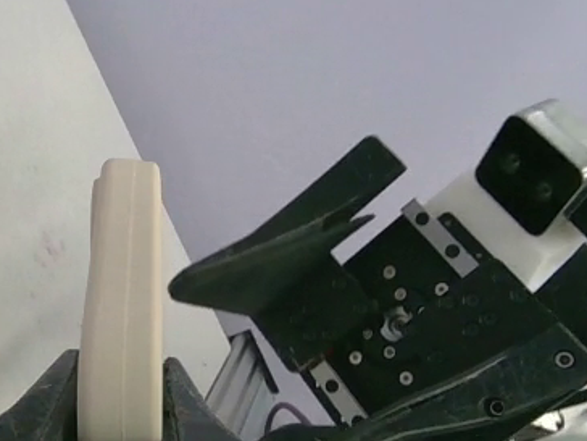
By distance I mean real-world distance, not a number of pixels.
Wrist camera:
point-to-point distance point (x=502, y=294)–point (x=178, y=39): 58.4 centimeters
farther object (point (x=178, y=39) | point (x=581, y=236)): point (x=178, y=39)
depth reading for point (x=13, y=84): 58.1 centimeters
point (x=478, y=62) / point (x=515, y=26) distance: 4.5 centimeters
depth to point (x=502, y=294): 30.5 centimeters
